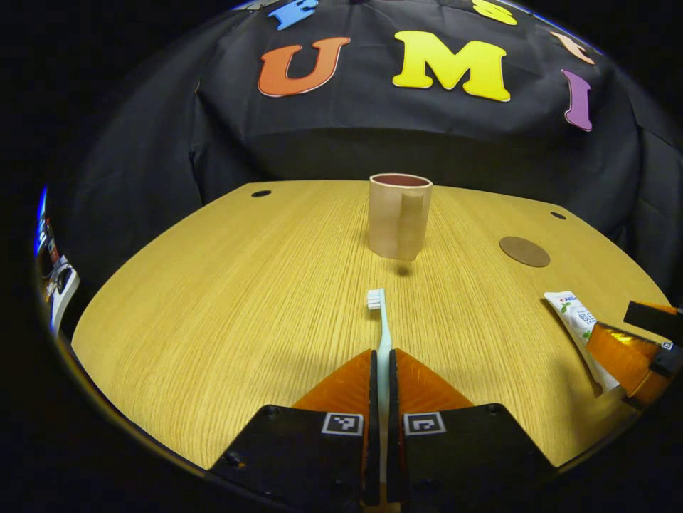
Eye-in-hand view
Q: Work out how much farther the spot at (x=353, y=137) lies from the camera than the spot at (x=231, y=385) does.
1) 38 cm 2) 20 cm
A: 1
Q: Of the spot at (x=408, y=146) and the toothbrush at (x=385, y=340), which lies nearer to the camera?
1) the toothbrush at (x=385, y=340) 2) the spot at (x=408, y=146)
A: 1
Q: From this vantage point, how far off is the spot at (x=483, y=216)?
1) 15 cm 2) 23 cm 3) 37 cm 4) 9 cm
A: 3
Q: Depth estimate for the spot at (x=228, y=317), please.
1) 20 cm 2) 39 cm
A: 1
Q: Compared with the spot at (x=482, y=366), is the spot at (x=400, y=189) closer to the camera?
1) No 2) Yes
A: 1
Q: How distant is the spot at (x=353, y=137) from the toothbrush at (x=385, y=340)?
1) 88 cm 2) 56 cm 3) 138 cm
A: 2
